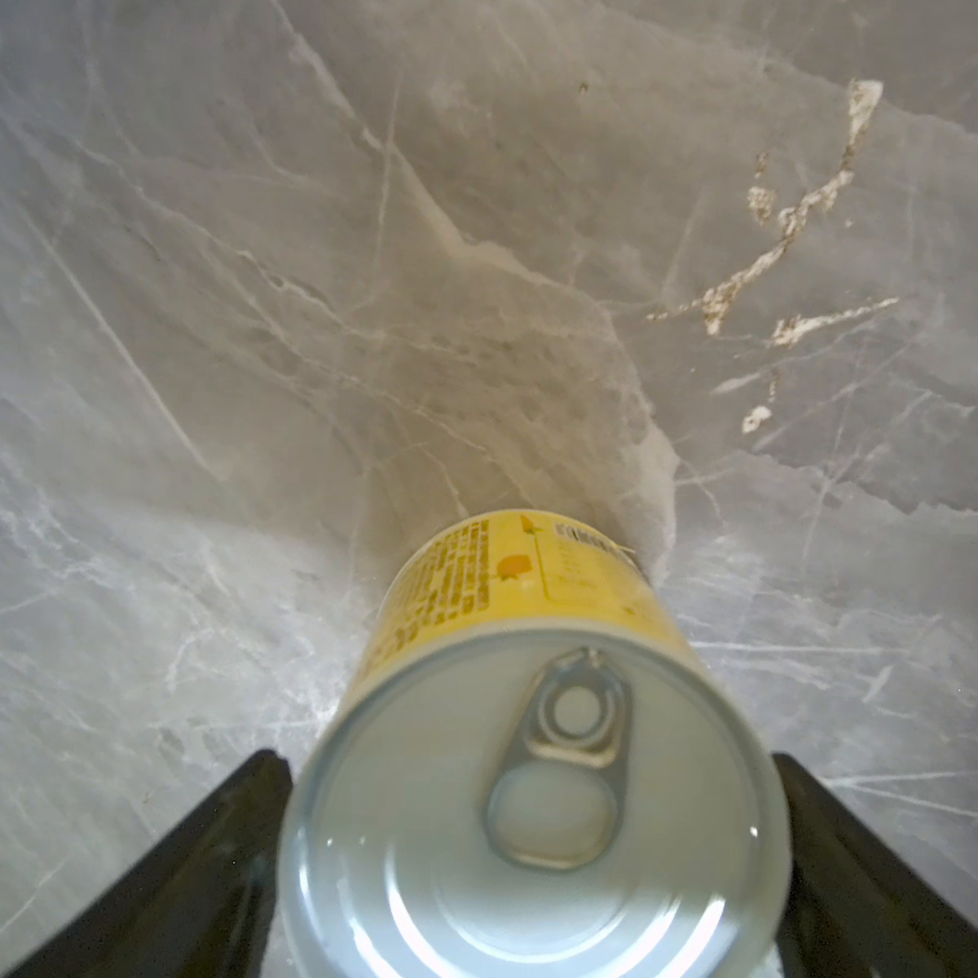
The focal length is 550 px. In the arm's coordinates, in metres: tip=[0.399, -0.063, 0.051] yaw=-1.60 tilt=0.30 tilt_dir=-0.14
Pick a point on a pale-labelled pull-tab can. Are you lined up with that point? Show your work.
Pale-labelled pull-tab can: pixel (560, 776)
Spot straight below the gripper: (512, 783)
Error right in the picture ≈ 0.006 m
Error up in the picture ≈ 0.013 m
Picture right, in the arm's axes = (cos(yaw), sin(yaw)) = (cos(-1.60), sin(-1.60)) = (-0.029, -1.000)
Picture up, in the arm's axes = (-sin(yaw), cos(yaw)) = (1.000, -0.029)
Move = error right × picture right + error up × picture up = 0.006 × (-0.029, -1.000) + 0.013 × (1.000, -0.029) = (0.013, -0.006) m
Target = tip + move = (0.399, -0.063) + (0.013, -0.006) = (0.412, -0.069) m
Distance to move = √(0.013² + (-0.006)²) = 0.014 m
Lined up (within 0.02 m)? 0.014 < 0.02, so yes
